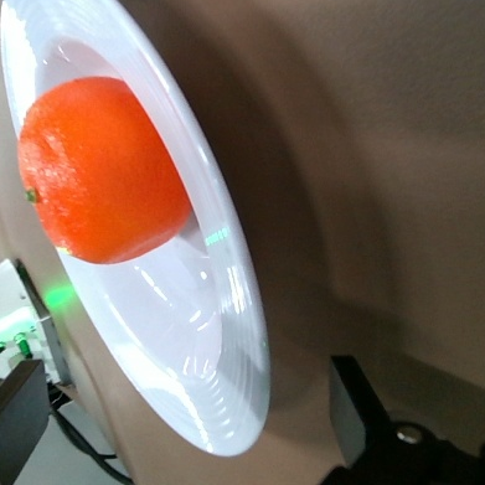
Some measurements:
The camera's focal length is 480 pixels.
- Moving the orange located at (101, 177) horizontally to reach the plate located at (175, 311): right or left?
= right
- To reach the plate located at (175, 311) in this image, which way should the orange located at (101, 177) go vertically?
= down
